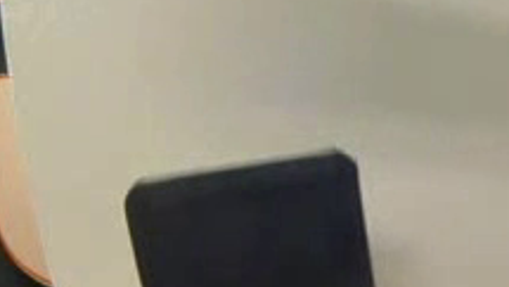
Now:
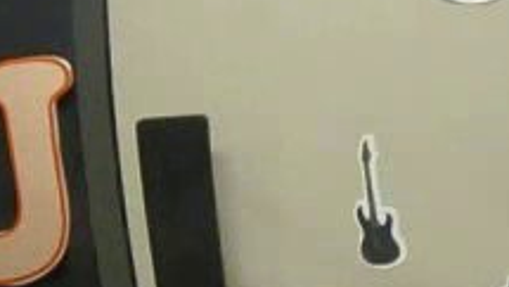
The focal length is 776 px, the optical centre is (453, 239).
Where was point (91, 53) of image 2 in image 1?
moved
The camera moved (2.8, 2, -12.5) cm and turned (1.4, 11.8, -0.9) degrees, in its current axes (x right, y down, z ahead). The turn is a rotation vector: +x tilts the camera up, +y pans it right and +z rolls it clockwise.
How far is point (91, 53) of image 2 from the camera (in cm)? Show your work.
Same point in image 1: it moved, so can't triangulate
Depth by eye ~ 24.7 cm
